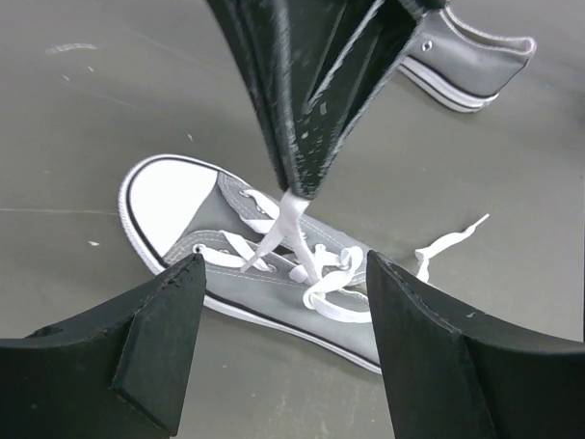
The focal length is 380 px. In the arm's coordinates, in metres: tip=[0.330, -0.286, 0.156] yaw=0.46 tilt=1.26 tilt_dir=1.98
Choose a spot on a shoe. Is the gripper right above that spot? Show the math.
Shoe: at (462, 64)
Going straight down, the gripper lands at: (260, 305)
Gap right in the image: about 0.177 m
Gap up in the image: about 0.215 m
Image right, in the arm's axes = (cos(yaw), sin(yaw)) = (cos(0.46), sin(0.46)) = (0.896, 0.444)
Image up, in the arm's axes = (-sin(yaw), cos(yaw)) = (-0.444, 0.896)
Move = gap right * image right + gap up * image up = 0.177 * (0.896, 0.444) + 0.215 * (-0.444, 0.896) = (0.063, 0.271) m
Target = tip + move = (0.330, -0.286) + (0.063, 0.271) = (0.393, -0.015) m
Length of the move = sqrt(0.063^2 + 0.271^2) = 0.278 m
Lined up (within 0.02 m)? 0.278 >= 0.02, so no
